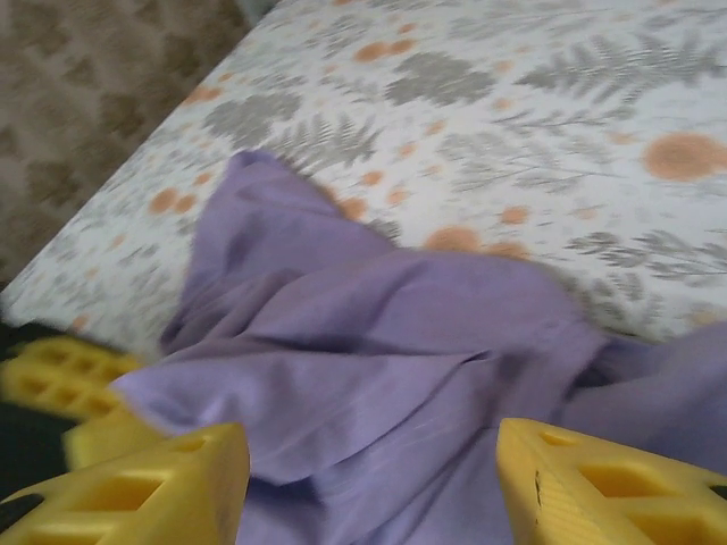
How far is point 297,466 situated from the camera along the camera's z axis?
0.190 meters

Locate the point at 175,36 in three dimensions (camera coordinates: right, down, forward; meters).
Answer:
(-0.304, -0.373, 0.696)

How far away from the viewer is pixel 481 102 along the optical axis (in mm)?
415

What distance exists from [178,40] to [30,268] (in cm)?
41.6

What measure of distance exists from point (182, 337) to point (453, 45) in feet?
1.334

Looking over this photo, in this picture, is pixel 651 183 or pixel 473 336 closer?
pixel 473 336

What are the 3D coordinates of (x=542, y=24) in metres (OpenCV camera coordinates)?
(0.179, -0.253, 0.449)

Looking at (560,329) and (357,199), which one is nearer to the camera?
(560,329)

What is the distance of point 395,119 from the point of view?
44.7 cm

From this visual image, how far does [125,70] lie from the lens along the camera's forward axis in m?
0.652

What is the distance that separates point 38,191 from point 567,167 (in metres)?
0.662

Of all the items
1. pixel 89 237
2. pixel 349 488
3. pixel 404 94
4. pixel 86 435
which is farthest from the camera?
pixel 89 237

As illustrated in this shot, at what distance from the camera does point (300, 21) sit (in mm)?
662

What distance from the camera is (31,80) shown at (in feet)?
1.857

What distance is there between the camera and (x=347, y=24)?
1.972 feet

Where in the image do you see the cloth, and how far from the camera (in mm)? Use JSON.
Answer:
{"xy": [398, 341], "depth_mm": 246}

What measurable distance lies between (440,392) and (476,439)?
2.5 cm

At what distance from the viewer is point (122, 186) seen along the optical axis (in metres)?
0.575
